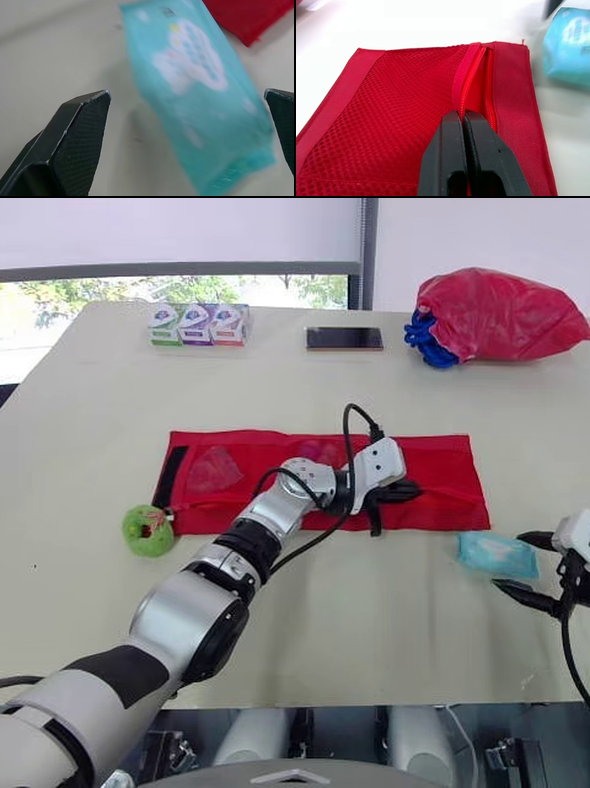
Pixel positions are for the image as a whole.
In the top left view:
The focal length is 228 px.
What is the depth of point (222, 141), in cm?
8.9
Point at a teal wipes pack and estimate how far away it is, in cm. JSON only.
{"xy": [195, 91], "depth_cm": 9.6}
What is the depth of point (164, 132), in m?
0.11
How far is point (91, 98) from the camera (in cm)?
8.3
